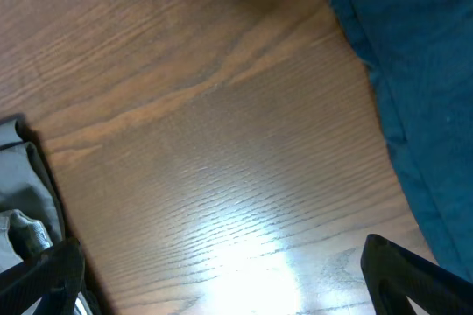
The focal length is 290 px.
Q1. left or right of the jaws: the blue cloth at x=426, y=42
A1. Right.

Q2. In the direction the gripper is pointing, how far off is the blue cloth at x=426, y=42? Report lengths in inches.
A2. 6.3 in.

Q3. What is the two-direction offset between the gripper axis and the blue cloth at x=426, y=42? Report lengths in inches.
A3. Right 6.1 in / up 2.4 in.

